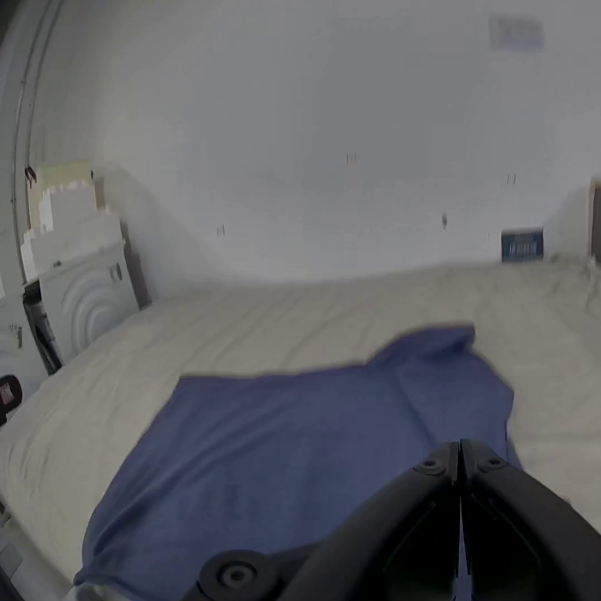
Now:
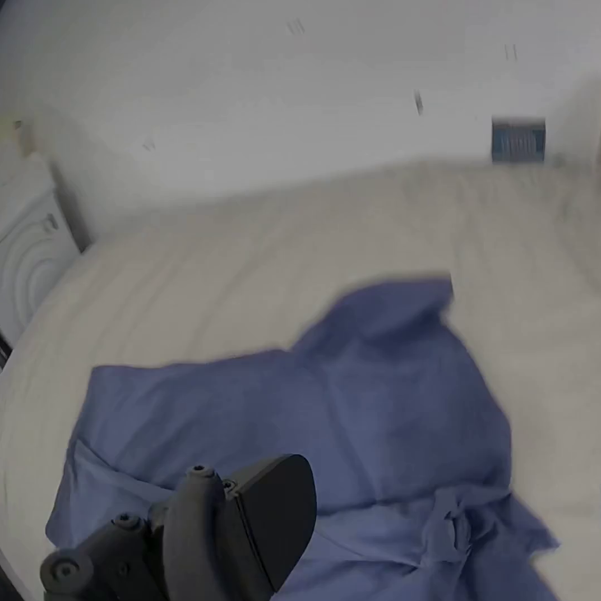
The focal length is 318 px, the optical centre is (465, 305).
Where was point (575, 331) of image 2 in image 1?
[558, 352]
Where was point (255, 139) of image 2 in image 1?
[315, 239]
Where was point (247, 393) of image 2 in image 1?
[334, 387]
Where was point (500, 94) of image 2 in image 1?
[505, 209]
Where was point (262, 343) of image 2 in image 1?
[342, 365]
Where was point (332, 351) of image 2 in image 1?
[398, 362]
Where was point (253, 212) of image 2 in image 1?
[316, 294]
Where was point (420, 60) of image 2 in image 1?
[444, 185]
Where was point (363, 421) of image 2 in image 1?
[420, 394]
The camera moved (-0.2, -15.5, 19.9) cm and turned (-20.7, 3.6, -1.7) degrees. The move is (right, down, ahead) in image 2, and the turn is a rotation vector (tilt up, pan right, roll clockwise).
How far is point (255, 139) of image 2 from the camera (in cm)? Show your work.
Match in image 1: (315, 239)
Lens distortion: too large to triangulate
Depth ≈ 77.1 cm
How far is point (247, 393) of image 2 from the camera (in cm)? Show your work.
Match in image 1: (334, 387)
Lens distortion: too large to triangulate
Depth ≈ 31.0 cm
